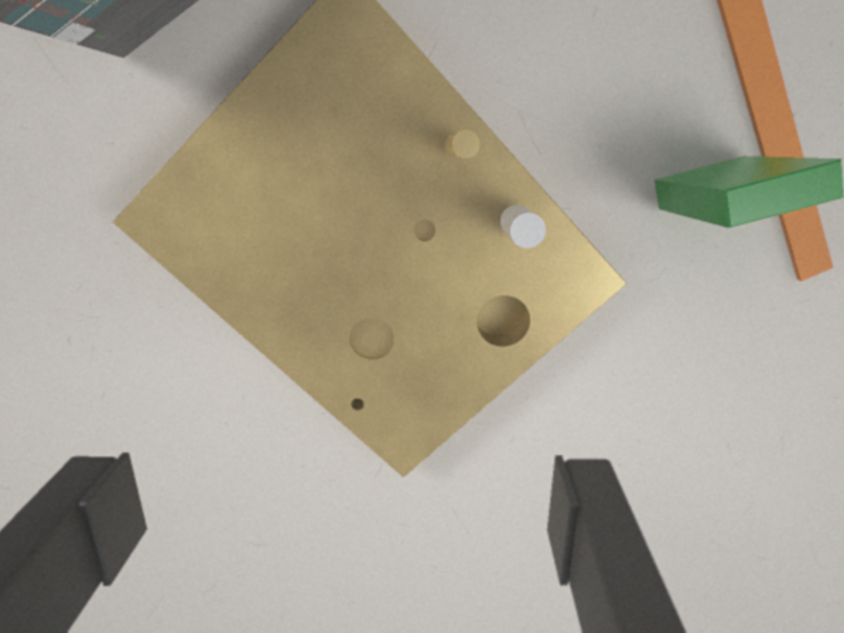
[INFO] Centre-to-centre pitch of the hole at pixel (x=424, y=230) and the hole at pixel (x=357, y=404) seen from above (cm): 9
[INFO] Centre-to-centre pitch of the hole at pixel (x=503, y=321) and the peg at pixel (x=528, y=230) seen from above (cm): 5
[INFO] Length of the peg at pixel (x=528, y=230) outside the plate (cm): 3
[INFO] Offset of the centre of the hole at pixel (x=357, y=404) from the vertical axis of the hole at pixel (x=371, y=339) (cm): 3
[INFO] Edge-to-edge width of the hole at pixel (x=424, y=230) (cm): 1
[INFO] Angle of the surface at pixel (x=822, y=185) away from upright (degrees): 90
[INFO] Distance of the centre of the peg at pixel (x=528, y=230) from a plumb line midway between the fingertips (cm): 8
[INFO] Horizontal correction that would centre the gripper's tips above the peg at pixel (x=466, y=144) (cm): 8
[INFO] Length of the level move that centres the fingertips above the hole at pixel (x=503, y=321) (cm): 5
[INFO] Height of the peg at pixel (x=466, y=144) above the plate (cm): 7
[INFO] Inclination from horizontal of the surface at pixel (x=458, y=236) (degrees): 0
